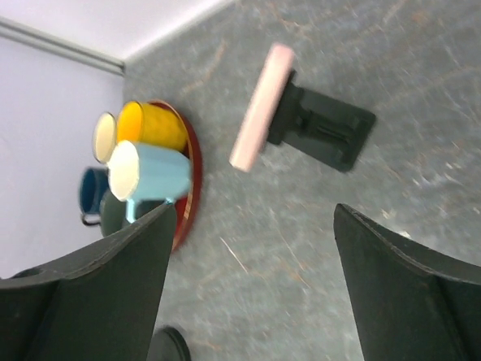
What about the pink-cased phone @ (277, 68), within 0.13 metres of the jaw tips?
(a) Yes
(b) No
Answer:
a
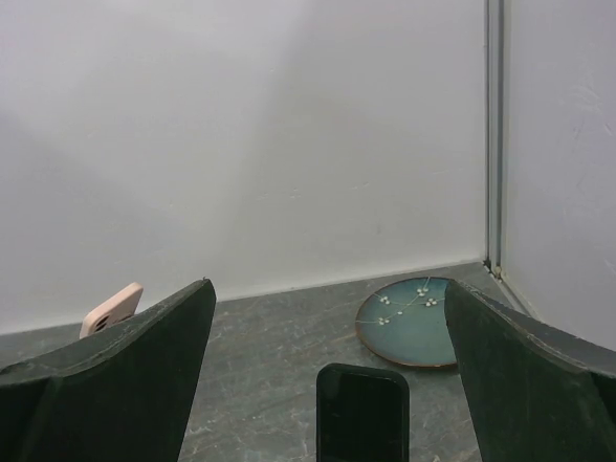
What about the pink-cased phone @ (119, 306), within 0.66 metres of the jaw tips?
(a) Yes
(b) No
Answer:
a
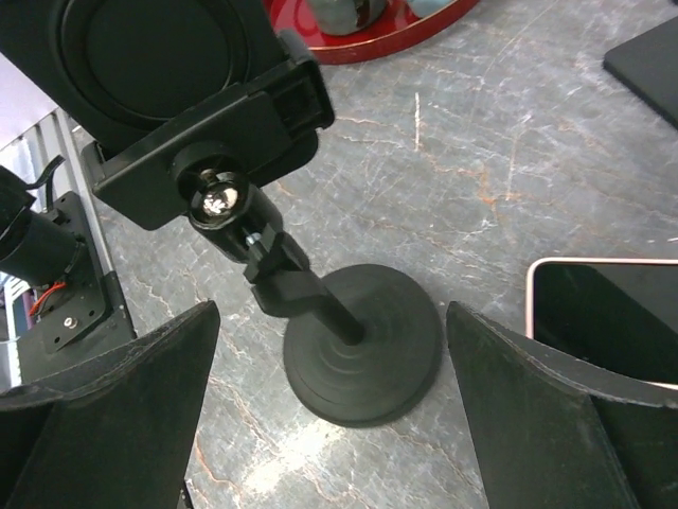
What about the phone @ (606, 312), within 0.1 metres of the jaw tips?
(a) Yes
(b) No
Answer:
b
